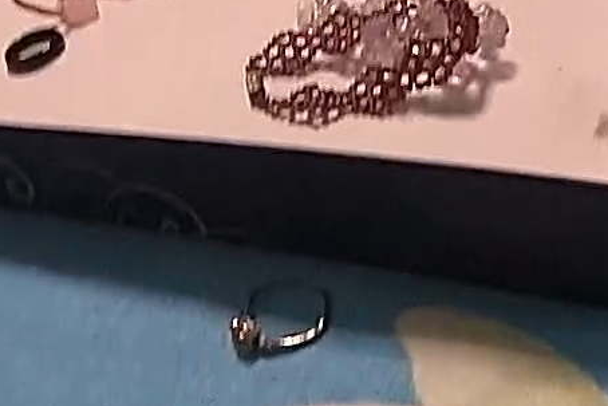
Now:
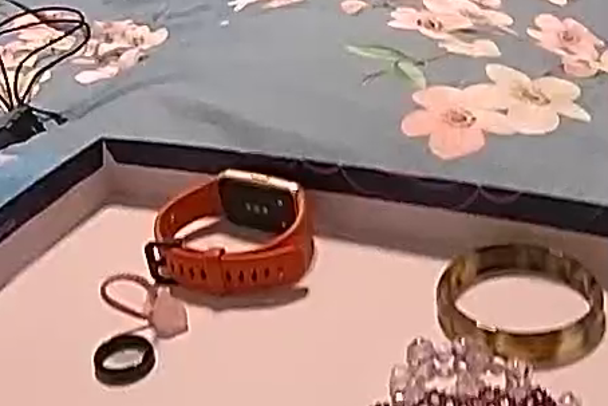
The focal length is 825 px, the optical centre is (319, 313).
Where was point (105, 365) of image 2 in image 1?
[15, 59]
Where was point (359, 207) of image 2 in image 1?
out of view
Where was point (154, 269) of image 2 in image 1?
out of view
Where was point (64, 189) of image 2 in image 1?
out of view
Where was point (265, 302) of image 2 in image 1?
out of view
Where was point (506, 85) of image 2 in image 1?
out of view
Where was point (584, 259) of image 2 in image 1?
out of view
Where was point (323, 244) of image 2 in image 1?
out of view
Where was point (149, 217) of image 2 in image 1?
out of view
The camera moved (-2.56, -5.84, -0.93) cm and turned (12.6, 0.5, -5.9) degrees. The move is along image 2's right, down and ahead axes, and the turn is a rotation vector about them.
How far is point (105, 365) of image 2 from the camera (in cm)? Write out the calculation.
In image 1: (15, 59)
Lens distortion: too large to triangulate
Depth: about 28.9 cm
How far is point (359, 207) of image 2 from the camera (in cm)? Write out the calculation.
In image 1: out of view, so can't triangulate
Depth: about 34.2 cm
